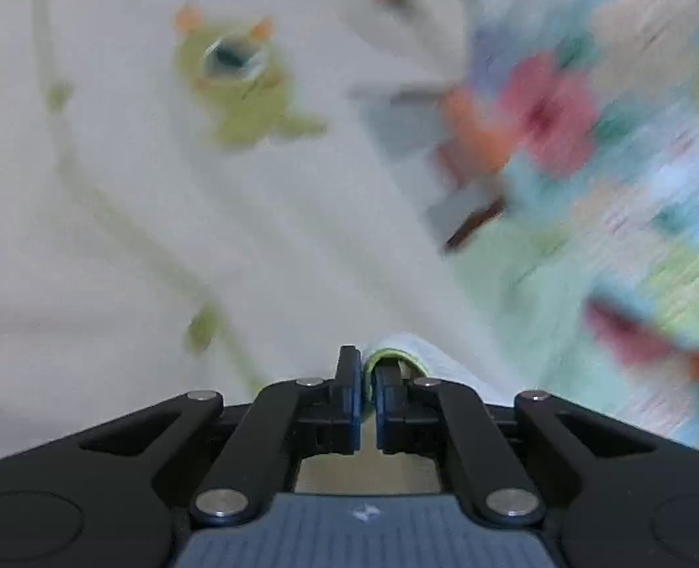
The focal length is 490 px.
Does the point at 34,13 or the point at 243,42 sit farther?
the point at 243,42

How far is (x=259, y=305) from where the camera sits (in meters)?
0.31

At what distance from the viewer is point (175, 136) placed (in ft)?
1.01

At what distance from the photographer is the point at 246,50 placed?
1.266 feet

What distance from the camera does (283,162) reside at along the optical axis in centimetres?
37.2

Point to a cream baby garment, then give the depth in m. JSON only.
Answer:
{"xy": [26, 205], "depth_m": 0.222}

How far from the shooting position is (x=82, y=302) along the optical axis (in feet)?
0.74

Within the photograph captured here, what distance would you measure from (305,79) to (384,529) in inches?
17.21

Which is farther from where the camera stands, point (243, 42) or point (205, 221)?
point (243, 42)

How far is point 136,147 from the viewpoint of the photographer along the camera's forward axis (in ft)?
0.93

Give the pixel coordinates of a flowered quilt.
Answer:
(690, 66)

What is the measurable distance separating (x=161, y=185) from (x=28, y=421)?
167 millimetres

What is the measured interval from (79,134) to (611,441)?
0.30 m

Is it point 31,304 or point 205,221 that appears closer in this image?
point 31,304

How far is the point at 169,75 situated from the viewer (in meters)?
0.32

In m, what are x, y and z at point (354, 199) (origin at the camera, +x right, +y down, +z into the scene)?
(0.004, -0.072, 0.414)

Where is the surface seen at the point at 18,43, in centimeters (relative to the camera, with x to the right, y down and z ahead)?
(-21.6, -15.1, 23.5)

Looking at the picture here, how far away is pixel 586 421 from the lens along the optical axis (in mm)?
83
